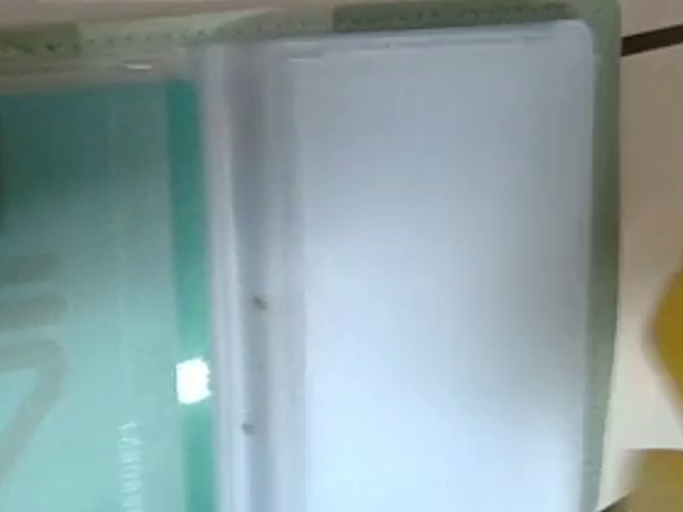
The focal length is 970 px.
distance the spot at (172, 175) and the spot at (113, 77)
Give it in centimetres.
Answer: 1.6 centimeters
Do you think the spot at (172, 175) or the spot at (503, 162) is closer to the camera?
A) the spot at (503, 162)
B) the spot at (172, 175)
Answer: B
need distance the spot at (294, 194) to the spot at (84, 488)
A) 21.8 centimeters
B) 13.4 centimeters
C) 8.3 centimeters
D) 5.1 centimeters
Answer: D
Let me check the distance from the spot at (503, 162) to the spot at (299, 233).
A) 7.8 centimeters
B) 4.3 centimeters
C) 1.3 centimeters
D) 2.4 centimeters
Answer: B
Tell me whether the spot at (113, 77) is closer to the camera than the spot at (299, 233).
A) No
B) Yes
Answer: B
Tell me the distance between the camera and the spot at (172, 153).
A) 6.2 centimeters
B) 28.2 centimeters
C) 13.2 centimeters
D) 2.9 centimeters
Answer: C
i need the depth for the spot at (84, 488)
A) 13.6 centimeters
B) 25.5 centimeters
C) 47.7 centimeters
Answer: A
